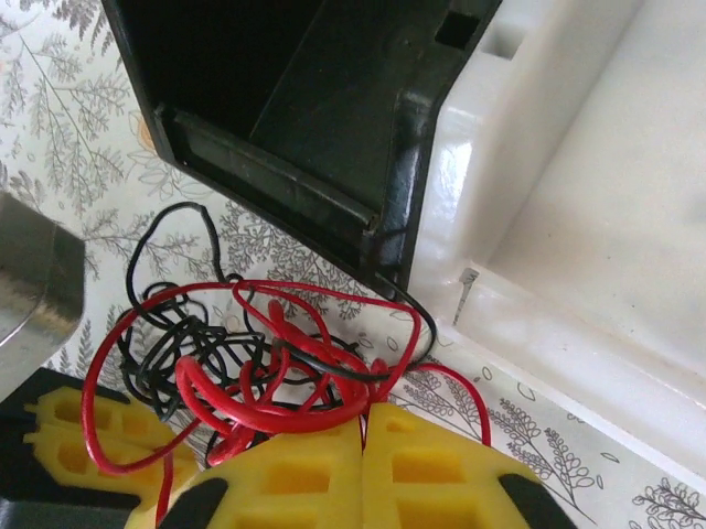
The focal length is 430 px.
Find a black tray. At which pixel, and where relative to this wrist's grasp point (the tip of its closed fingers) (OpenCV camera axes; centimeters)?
(298, 99), offset (-2.7, -10.8, 9.5)

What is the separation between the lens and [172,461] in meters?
0.152

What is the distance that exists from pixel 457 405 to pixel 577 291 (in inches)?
2.15

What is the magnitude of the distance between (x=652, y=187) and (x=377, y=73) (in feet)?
0.356

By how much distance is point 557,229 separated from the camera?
141mm

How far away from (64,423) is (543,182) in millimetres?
174

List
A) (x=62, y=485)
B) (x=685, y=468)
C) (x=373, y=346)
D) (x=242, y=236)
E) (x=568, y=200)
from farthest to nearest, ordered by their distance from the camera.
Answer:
(x=242, y=236) > (x=373, y=346) > (x=568, y=200) > (x=62, y=485) > (x=685, y=468)

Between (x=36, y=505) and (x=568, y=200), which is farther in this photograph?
(x=568, y=200)

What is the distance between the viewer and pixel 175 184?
0.692ft

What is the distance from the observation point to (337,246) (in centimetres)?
13.0

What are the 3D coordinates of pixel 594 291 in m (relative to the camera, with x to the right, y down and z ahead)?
(0.075, 0.009, 0.135)

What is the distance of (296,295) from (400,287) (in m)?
0.067

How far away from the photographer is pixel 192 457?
6.52 inches

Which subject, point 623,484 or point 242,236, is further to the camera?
point 242,236

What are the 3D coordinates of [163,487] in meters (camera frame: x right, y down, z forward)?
(-0.064, 0.074, 0.141)

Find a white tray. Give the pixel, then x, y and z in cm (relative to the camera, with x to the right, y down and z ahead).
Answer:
[573, 220], at (7.1, -1.4, 14.0)

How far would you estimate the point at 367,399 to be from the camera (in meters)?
0.092

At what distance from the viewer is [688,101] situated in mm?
133

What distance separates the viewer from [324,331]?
6.38 inches

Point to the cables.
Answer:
[254, 353]
